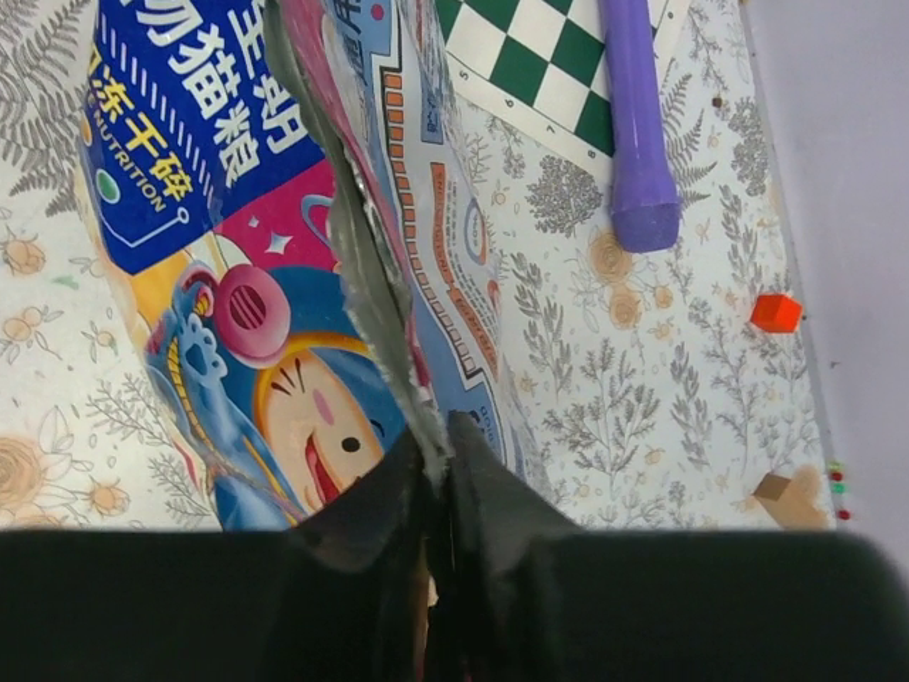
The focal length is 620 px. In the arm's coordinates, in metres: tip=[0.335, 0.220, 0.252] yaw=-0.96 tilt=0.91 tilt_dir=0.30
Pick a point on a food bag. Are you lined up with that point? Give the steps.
Food bag: pixel (303, 266)
Where the gripper would land if it went straight down: (298, 370)
Gap right in the image ≈ -0.028 m
Gap up in the image ≈ 0.040 m
Image right, in the arm's axes = (cos(yaw), sin(yaw)) = (cos(-0.96), sin(-0.96)) = (0.574, -0.819)
Image up, in the arm's axes = (-sin(yaw), cos(yaw)) = (0.819, 0.574)
Move = gap right × image right + gap up × image up = -0.028 × (0.574, -0.819) + 0.040 × (0.819, 0.574) = (0.017, 0.046) m
Goal = tip + move = (0.335, 0.220) + (0.017, 0.046) = (0.352, 0.266) m
Length of the move = √(0.017² + 0.046²) = 0.049 m
Lined up (within 0.02 m)? 0.049 ≥ 0.02, so no
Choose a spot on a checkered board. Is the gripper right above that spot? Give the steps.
Checkered board: pixel (524, 43)
Where the gripper would land if it went straight down: (298, 370)
Gap right in the image ≈ 0.156 m
Gap up in the image ≈ 0.225 m
Image right, in the arm's axes = (cos(yaw), sin(yaw)) = (cos(-0.96), sin(-0.96)) = (0.574, -0.819)
Image up, in the arm's axes = (-sin(yaw), cos(yaw)) = (0.819, 0.574)
Move = gap right × image right + gap up × image up = 0.156 × (0.574, -0.819) + 0.225 × (0.819, 0.574) = (0.274, 0.001) m
Goal = tip + move = (0.335, 0.220) + (0.274, 0.001) = (0.609, 0.221) m
Length of the move = √(0.274² + 0.001²) = 0.274 m
Lined up (within 0.02 m)? 0.274 ≥ 0.02, so no
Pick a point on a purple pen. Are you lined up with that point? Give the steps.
Purple pen: pixel (645, 205)
Where the gripper would land if it went straight down: (298, 370)
Gap right in the image ≈ 0.230 m
Gap up in the image ≈ 0.110 m
Image right, in the arm's axes = (cos(yaw), sin(yaw)) = (cos(-0.96), sin(-0.96)) = (0.574, -0.819)
Image up, in the arm's axes = (-sin(yaw), cos(yaw)) = (0.819, 0.574)
Move = gap right × image right + gap up × image up = 0.230 × (0.574, -0.819) + 0.110 × (0.819, 0.574) = (0.222, -0.125) m
Goal = tip + move = (0.335, 0.220) + (0.222, -0.125) = (0.557, 0.095) m
Length of the move = √(0.222² + (-0.125)²) = 0.255 m
Lined up (within 0.02 m)? 0.255 ≥ 0.02, so no
